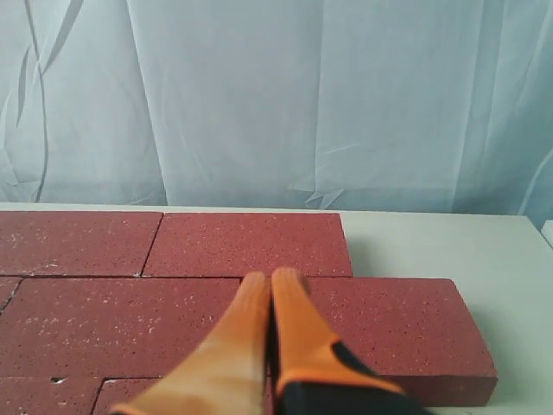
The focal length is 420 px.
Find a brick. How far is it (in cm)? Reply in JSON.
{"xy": [196, 244], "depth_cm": 52.6}
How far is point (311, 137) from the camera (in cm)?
64.3
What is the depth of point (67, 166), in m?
0.71
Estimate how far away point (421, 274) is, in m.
0.55
